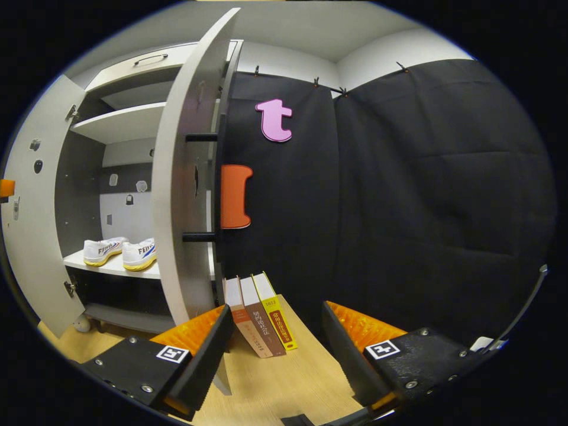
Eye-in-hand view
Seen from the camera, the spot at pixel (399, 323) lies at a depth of 64 cm.
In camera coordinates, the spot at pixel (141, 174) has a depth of 54 cm.
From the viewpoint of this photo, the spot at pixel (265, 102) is 93 cm away.
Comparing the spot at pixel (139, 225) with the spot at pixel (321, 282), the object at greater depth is the spot at pixel (321, 282).
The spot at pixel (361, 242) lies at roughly 94 cm from the camera.
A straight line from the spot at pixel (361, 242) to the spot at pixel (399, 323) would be 55 cm long.
